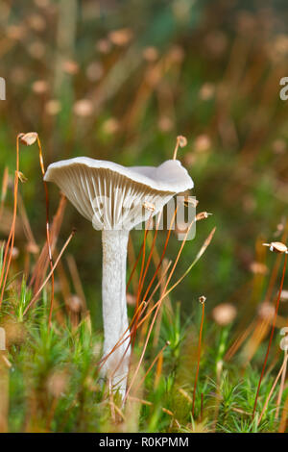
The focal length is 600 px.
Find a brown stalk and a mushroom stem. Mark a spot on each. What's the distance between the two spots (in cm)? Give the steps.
Brown stalk: pixel (47, 229), depth: about 15.7 cm
Mushroom stem: pixel (115, 307), depth: about 16.7 cm
Gap in the image plane: about 2.8 cm
Depth gap = 16.7 - 15.7 = 1.0 cm
Total distance = sqrt(gap in the image plane^2 + depth gap^2) = sqrt(2.8^2 + 1.0^2) = 3.0 cm
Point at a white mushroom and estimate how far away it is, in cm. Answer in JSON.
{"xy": [115, 222], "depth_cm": 16.4}
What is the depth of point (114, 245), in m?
0.17
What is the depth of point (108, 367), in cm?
16.4
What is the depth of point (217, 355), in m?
0.19
